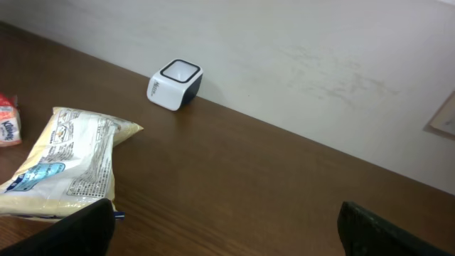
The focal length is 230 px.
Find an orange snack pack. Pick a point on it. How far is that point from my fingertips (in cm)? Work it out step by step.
Where the fingertips would meet: at (224, 211), depth ≈ 9.5 cm
Orange snack pack: at (13, 124), depth ≈ 31.0 cm
Forward = object depth - fingertip depth = 31.0 - 9.5 = 21.5 cm
Right of the fingertips ≈ -28.8 cm
Down from the fingertips ≈ -3.8 cm
Distance = √(forward² + right² + down²) = √(21.5² + (-28.8)² + (-3.8)²) = 36.1 cm
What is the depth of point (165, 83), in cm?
52.0
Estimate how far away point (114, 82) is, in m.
0.584
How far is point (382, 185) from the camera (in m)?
0.516
